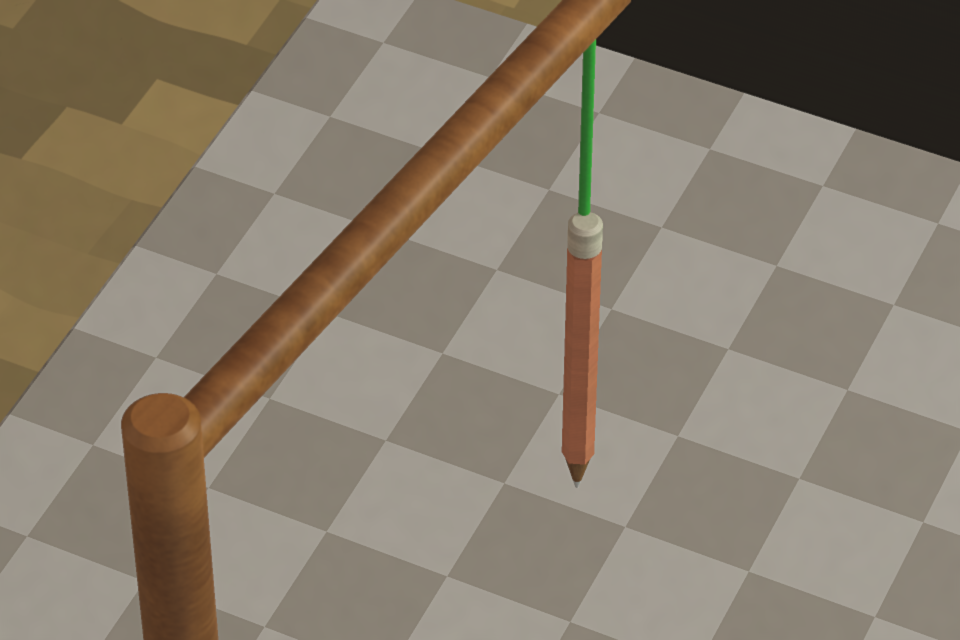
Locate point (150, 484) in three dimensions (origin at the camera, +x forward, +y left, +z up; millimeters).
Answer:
(688, 62, -31)

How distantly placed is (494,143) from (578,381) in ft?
0.381

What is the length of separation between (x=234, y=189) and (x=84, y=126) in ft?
4.242

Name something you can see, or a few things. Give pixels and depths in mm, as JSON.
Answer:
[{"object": "pencil", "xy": [581, 341], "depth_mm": 841}]

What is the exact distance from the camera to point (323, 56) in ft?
4.429

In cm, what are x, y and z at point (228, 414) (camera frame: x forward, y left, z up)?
(69.7, 4.8, -1.8)

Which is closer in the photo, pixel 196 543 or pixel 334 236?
pixel 196 543

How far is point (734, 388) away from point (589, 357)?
0.398 meters

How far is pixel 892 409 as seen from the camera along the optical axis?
4.044 ft

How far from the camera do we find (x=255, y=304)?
1265mm

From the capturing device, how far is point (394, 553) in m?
1.190

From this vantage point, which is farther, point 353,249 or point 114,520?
point 114,520

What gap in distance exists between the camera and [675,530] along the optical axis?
119.7 cm

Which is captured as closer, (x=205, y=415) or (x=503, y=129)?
(x=205, y=415)

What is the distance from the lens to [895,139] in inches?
66.10

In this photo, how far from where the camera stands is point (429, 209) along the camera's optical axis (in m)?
0.735

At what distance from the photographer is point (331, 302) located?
2.348ft

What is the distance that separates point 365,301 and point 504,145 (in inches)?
3.57
